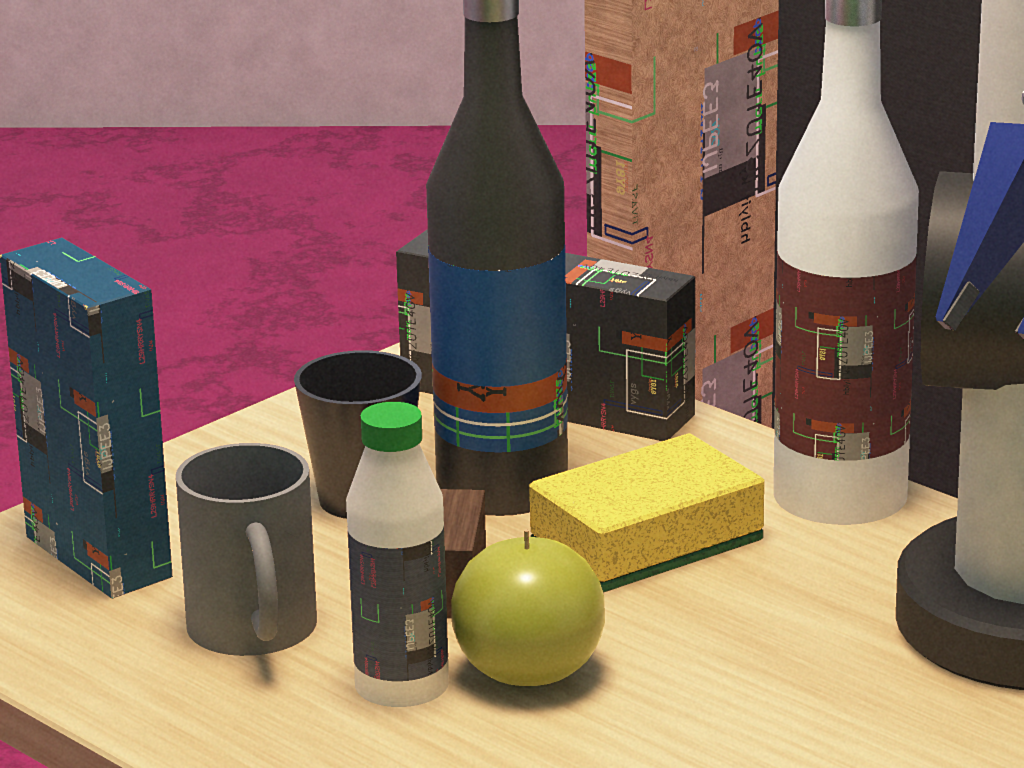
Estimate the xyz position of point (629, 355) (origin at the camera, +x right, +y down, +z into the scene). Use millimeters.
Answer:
(69, -17, 1846)

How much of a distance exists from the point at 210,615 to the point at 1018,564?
41.6 cm

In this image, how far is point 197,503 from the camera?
63.40 inches

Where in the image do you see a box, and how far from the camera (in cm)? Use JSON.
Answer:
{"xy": [87, 415], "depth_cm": 165.9}

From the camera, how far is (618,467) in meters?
1.74

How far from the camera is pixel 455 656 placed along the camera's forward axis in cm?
163.5

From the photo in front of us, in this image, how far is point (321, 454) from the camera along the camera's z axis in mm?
1762

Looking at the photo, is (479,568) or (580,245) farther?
(580,245)

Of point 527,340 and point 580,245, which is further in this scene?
point 580,245

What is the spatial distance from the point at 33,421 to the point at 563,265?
303 mm

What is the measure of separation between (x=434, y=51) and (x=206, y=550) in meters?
3.46

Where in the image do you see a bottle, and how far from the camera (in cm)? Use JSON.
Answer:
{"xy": [845, 293], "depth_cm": 170.0}

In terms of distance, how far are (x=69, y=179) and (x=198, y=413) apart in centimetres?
89.9

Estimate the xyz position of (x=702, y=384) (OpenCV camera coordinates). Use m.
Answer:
(0.226, 0.001, 3.737)

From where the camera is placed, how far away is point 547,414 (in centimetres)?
176.3

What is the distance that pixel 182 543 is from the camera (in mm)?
1637

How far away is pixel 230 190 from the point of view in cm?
483.8

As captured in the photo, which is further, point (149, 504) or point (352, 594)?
point (149, 504)

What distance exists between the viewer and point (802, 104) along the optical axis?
2.21 meters
